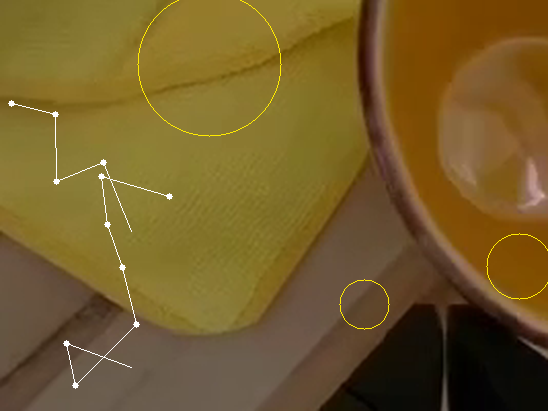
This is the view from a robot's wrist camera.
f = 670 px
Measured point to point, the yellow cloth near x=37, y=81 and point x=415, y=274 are 10.8 centimetres apart.
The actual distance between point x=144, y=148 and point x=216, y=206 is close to 2.4 centimetres.
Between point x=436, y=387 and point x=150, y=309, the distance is 10.4 centimetres.
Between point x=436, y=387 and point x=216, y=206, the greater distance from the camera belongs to point x=216, y=206.
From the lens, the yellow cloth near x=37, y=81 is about 17.8 centimetres away.
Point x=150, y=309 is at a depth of 16.9 centimetres.
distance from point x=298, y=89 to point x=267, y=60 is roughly 1.2 centimetres
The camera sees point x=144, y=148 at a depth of 17.9 centimetres.
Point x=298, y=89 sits 18.2 centimetres from the camera.
